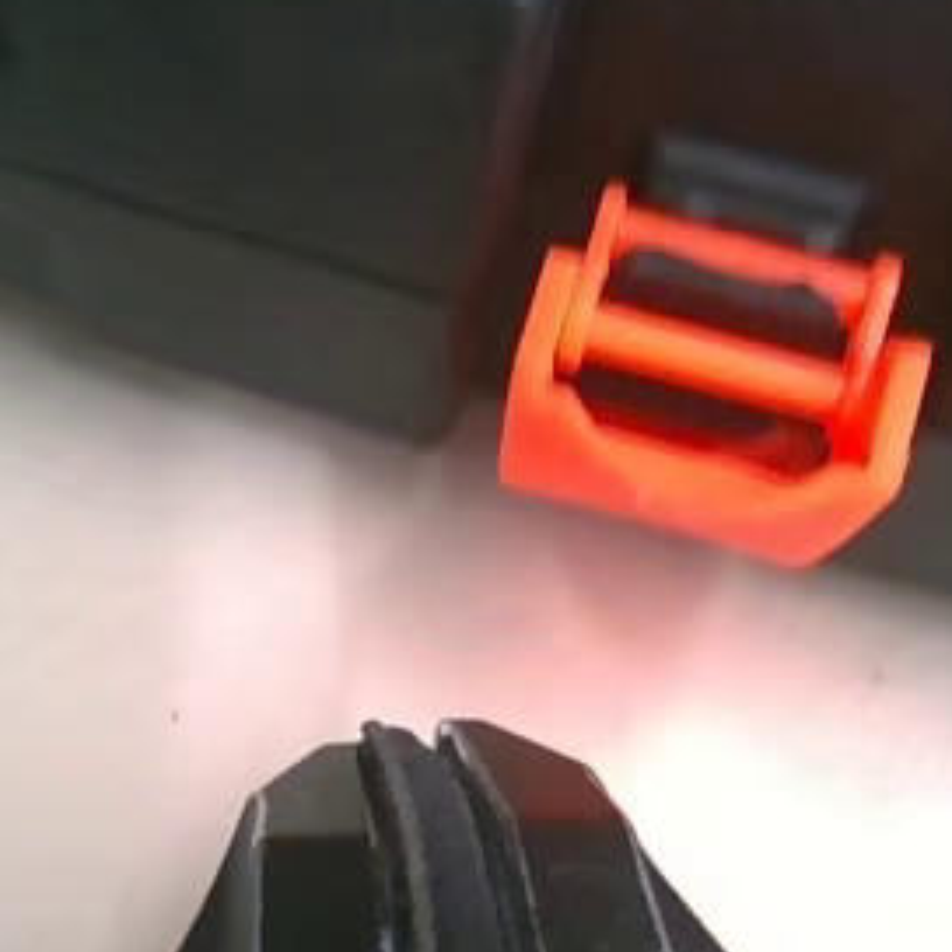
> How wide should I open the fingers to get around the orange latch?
~1.0 in
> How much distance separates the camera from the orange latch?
~3.6 in
